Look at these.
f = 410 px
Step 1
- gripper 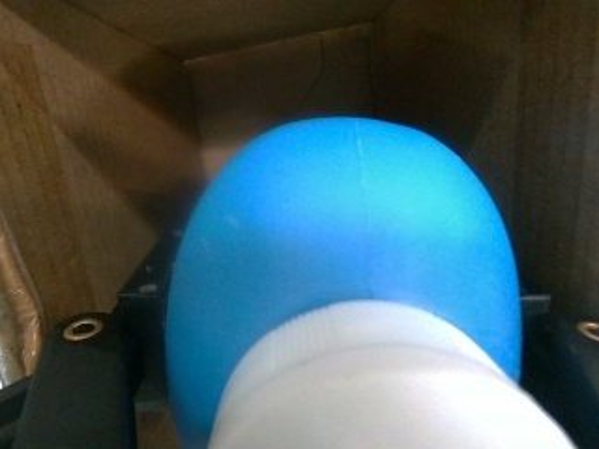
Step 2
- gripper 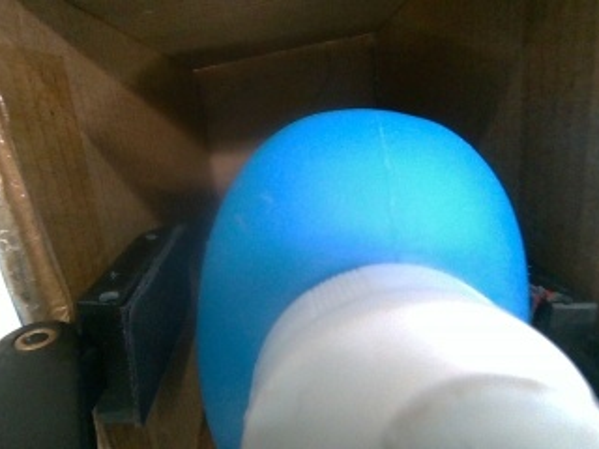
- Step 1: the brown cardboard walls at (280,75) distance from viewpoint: 20 cm
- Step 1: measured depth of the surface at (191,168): 18 cm
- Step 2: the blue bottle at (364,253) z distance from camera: 7 cm
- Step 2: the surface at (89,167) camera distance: 9 cm
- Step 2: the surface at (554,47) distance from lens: 8 cm
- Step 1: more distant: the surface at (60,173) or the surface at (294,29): The surface at (294,29)
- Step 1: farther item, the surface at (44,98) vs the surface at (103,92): The surface at (103,92)
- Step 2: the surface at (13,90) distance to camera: 6 cm
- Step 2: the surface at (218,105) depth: 21 cm
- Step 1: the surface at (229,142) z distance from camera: 21 cm
